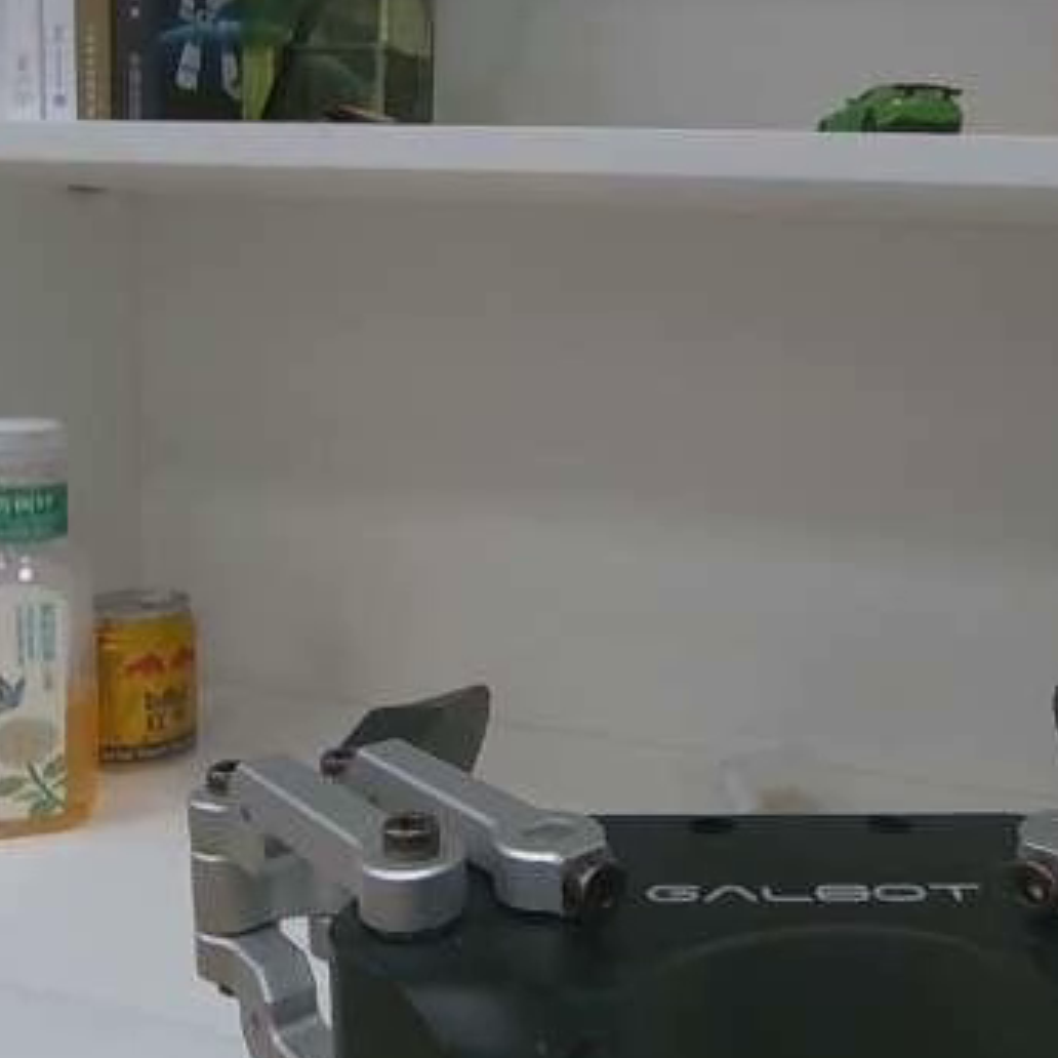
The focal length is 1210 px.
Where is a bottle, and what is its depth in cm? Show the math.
Location: (19, 668)
Edge pixels: (29, 419), (29, 835)
Size in pixels = 835 - 419 = 416 px
Actual size ≈ 20.5 cm
Depth = focal length * actual size / size in pixels = 1210 * 20.5 / 416 = 59.6 cm
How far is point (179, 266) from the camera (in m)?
0.797
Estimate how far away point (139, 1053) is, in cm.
42.5
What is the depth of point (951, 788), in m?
0.703
